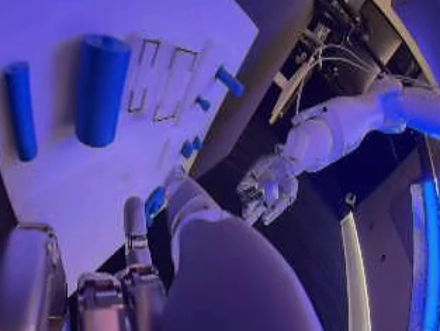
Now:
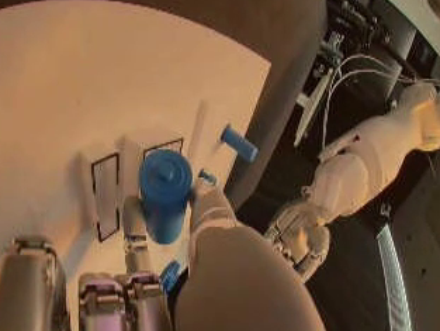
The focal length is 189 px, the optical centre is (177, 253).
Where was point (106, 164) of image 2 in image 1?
[149, 46]
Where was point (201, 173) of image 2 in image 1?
[197, 100]
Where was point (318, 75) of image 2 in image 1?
[299, 61]
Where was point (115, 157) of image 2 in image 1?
[155, 45]
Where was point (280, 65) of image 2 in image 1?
[267, 35]
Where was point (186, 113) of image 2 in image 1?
[196, 41]
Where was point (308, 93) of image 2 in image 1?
[287, 76]
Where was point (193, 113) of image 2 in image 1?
[200, 44]
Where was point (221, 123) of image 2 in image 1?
[216, 62]
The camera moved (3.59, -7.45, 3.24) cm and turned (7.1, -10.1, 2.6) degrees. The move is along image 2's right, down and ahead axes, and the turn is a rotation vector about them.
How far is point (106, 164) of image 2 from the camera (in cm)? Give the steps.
Match in image 1: (149, 46)
Lens distortion: too large to triangulate
Depth ≈ 10.3 cm
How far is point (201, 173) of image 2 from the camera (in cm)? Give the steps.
Match in image 1: (197, 100)
Lens distortion: too large to triangulate
Depth ≈ 21.8 cm
